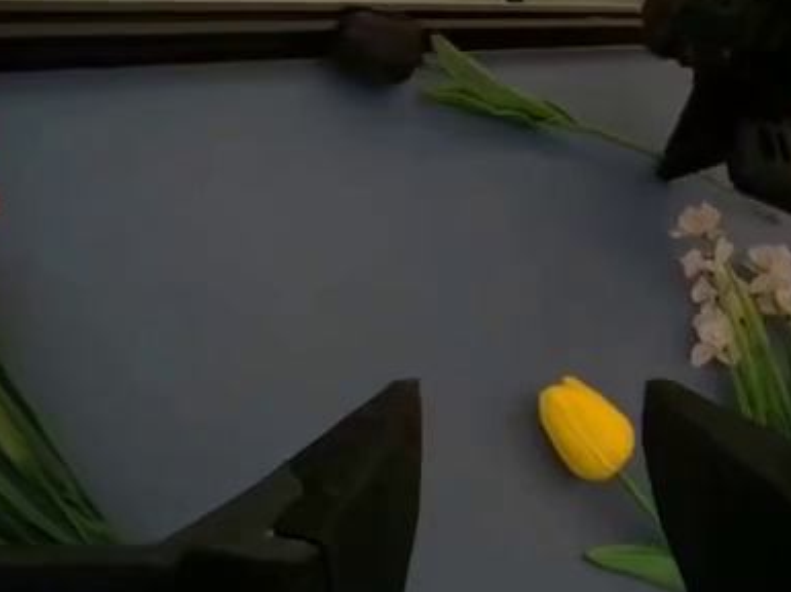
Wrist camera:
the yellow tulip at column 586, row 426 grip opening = 3 cm.
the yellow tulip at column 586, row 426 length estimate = 5 cm.
